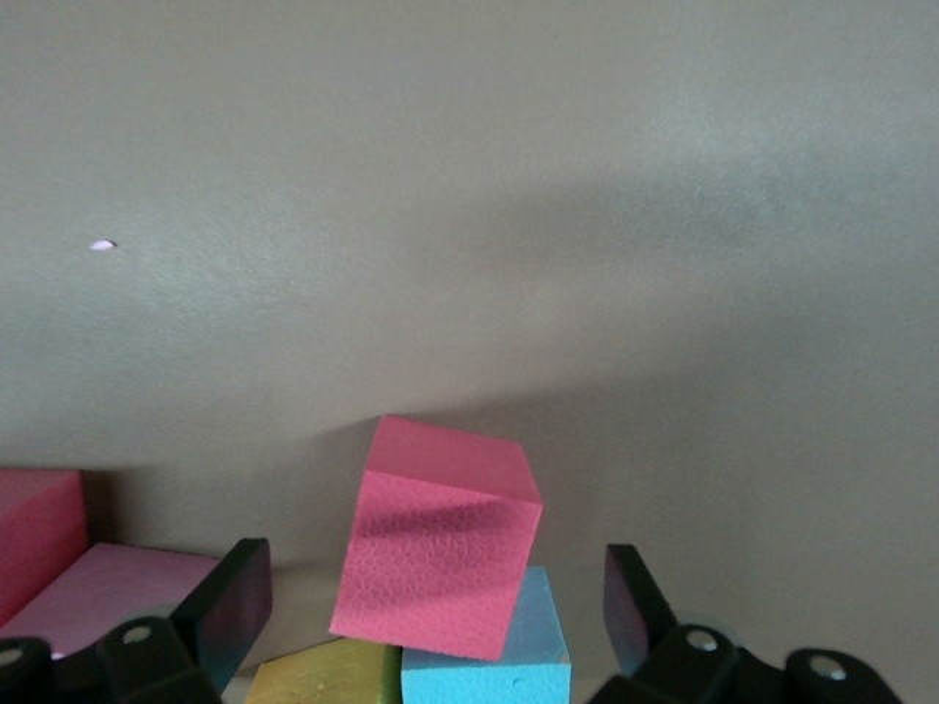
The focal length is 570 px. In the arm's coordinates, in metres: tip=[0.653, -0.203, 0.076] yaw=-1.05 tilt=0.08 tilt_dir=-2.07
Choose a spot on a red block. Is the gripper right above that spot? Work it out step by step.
Red block: at (440, 556)
Spot straight below the gripper: (439, 537)
Gap right in the image ≈ 0.001 m
Gap up in the image ≈ -0.006 m
Image right, in the arm's axes = (cos(yaw), sin(yaw)) = (cos(-1.05), sin(-1.05)) = (0.498, -0.867)
Image up, in the arm's axes = (-sin(yaw), cos(yaw)) = (0.867, 0.498)
Move = gap right × image right + gap up × image up = 0.001 × (0.498, -0.867) + (-0.006) × (0.867, 0.498) = (-0.005, -0.004) m
Goal = tip + move = (0.653, -0.203) + (-0.005, -0.004) = (0.648, -0.207) m
Length of the move = √((-0.005)² + (-0.004)²) = 0.006 m
Lined up (within 0.02 m)? 0.006 < 0.02, so yes
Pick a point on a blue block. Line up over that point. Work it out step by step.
Blue block: at (493, 684)
Spot straight below the gripper: (439, 537)
Gap right in the image ≈ 0.017 m
Gap up in the image ≈ -0.056 m
Image right, in the arm's axes = (cos(yaw), sin(yaw)) = (cos(-1.05), sin(-1.05)) = (0.498, -0.867)
Image up, in the arm's axes = (-sin(yaw), cos(yaw)) = (0.867, 0.498)
Move = gap right × image right + gap up × image up = 0.017 × (0.498, -0.867) + (-0.056) × (0.867, 0.498) = (-0.040, -0.043) m
Goal = tip + move = (0.653, -0.203) + (-0.040, -0.043) = (0.613, -0.246) m
Length of the move = √((-0.040)² + (-0.043)²) = 0.059 m
Already lined up (within 0.02 m)? 0.059 ≥ 0.02, so no
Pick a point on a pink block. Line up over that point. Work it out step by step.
Pink block: at (104, 587)
Spot straight below the gripper: (439, 537)
Gap right in the image ≈ -0.131 m
Gap up in the image ≈ -0.032 m
Image right, in the arm's axes = (cos(yaw), sin(yaw)) = (cos(-1.05), sin(-1.05)) = (0.498, -0.867)
Image up, in the arm's axes = (-sin(yaw), cos(yaw)) = (0.867, 0.498)
Move = gap right × image right + gap up × image up = -0.131 × (0.498, -0.867) + (-0.032) × (0.867, 0.498) = (-0.093, 0.098) m
Goal = tip + move = (0.653, -0.203) + (-0.093, 0.098) = (0.560, -0.105) m
Length of the move = √((-0.093)² + 0.098²) = 0.135 m
Already lined up (within 0.02 m)? 0.135 ≥ 0.02, so no
